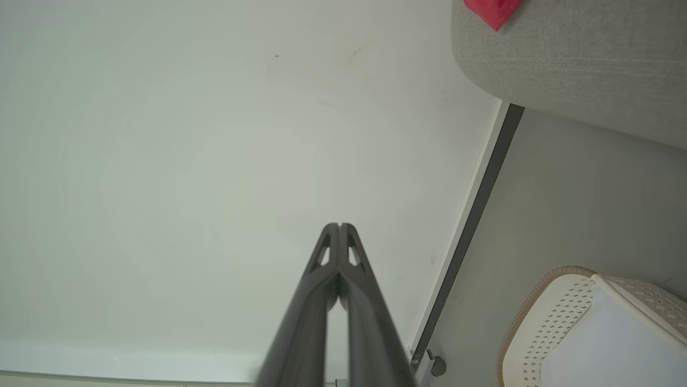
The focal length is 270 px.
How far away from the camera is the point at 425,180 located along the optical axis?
0.708 m

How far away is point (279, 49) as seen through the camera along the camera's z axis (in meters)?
0.536

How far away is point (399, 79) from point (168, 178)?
24.17 inches

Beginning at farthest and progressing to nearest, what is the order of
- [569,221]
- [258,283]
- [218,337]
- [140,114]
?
[218,337] → [258,283] → [140,114] → [569,221]

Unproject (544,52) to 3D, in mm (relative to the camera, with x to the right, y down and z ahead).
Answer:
(162, -129, 199)

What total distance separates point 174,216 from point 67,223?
0.314 m

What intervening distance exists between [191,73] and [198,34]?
78 mm

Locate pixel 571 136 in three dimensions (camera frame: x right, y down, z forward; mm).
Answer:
(461, -155, 504)

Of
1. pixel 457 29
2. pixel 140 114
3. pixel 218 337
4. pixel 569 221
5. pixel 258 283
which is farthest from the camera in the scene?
pixel 218 337

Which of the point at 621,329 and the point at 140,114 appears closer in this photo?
the point at 621,329

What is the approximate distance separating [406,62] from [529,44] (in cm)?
40.0

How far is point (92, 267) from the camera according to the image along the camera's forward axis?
30.81 inches

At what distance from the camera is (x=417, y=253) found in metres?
0.832

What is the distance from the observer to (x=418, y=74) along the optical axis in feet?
1.895

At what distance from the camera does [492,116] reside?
634 mm

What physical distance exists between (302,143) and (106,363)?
1252mm

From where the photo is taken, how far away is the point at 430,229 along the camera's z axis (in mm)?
790

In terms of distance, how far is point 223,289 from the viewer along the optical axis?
0.860 m

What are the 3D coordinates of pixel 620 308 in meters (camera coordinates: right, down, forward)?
(0.409, 0.140, 0.355)

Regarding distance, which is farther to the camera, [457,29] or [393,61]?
[393,61]

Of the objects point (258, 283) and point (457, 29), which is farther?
point (258, 283)

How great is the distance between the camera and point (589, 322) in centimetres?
40.9

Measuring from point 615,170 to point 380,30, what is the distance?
19.88 inches
